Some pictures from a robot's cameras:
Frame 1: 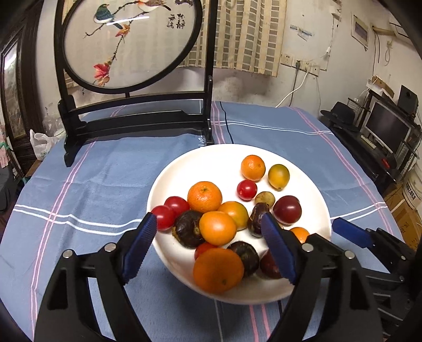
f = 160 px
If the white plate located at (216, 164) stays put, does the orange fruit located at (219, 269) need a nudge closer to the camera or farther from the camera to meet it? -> farther
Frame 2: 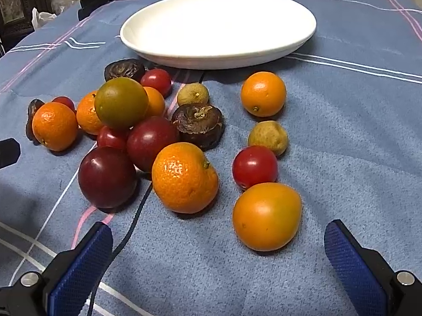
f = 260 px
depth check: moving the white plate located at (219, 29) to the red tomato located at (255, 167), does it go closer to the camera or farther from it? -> closer
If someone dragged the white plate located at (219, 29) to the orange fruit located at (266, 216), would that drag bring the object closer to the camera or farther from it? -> closer
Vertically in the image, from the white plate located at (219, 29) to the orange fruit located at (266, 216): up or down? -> down
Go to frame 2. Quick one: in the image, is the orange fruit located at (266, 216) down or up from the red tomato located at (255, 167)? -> down
